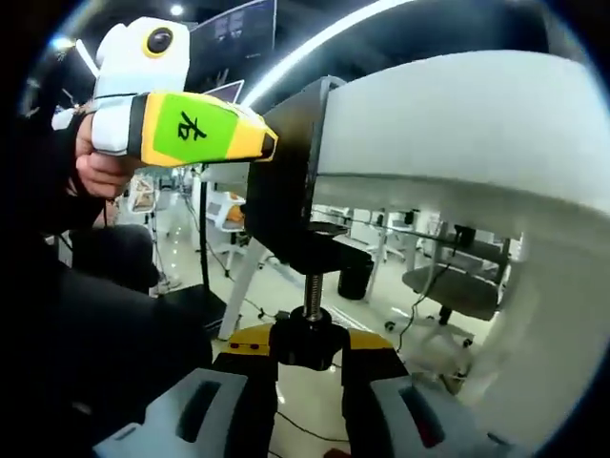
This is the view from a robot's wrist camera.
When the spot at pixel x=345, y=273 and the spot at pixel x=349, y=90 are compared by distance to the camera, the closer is the spot at pixel x=349, y=90.
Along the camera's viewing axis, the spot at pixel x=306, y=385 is 646 mm out.
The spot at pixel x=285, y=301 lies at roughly 1281 mm from the camera.
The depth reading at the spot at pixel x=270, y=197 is 66 mm.
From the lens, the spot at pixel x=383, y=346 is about 76 mm away.
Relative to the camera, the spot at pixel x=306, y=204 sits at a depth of 50 mm.
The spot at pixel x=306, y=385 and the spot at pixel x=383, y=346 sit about 821 mm from each other.
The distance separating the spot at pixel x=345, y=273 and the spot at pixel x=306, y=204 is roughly 1458 mm.
